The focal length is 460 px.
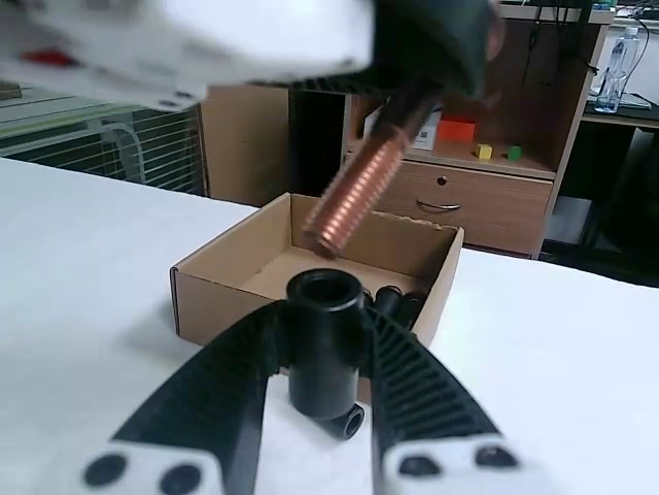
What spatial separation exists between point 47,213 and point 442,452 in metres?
0.555

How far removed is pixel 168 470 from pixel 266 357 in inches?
1.66

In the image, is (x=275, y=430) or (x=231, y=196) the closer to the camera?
(x=275, y=430)

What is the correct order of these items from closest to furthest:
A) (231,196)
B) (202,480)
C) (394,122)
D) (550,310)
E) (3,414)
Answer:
(202,480) → (394,122) → (3,414) → (550,310) → (231,196)

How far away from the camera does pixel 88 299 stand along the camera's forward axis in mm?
383

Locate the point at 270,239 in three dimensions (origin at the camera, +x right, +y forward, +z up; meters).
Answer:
(-0.068, 0.460, 0.008)

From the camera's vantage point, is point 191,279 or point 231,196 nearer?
point 191,279

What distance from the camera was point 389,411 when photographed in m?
0.091

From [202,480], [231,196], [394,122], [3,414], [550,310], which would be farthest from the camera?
[231,196]

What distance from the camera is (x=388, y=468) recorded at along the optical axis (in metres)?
0.077

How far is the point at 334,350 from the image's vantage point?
125mm

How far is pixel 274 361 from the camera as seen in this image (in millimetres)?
123

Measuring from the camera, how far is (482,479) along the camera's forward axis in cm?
7.5

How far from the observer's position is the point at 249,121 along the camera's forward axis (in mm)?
1728

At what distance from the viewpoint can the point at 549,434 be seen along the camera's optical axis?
29.7cm

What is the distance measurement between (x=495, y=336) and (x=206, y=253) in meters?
0.243

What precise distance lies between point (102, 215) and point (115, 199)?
0.156ft

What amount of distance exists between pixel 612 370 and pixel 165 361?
33.7cm

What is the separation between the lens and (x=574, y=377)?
349 millimetres

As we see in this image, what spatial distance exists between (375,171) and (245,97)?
167.6 centimetres

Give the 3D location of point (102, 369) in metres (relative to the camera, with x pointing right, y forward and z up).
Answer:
(-0.160, 0.315, -0.082)

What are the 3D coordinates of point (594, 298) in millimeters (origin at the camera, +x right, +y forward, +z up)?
(253, 460, -50)

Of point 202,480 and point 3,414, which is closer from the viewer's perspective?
point 202,480
